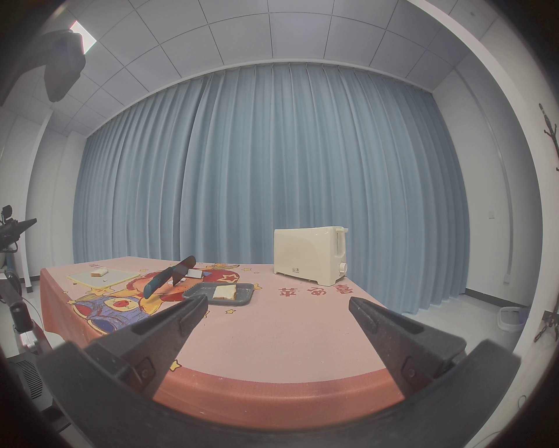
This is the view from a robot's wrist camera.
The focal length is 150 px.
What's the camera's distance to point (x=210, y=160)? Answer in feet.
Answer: Approx. 4.1 ft
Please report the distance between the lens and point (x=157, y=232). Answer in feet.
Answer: Approx. 4.1 ft
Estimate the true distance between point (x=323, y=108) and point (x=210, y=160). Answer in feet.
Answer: Approx. 3.9 ft
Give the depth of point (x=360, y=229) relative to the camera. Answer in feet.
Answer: Approx. 3.8 ft
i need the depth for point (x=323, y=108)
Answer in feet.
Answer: Approx. 4.1 ft
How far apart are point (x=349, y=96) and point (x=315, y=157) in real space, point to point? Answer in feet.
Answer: Approx. 2.9 ft
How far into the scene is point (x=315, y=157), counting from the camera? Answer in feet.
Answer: Approx. 4.0 ft
